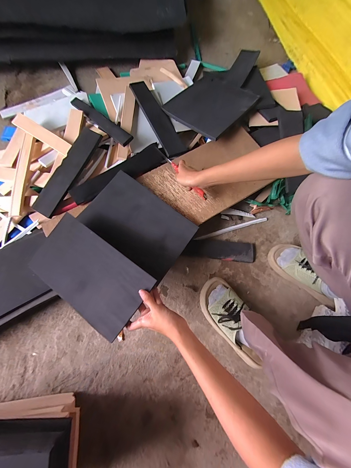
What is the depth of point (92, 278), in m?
0.41
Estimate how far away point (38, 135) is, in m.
0.55
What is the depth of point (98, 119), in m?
0.57
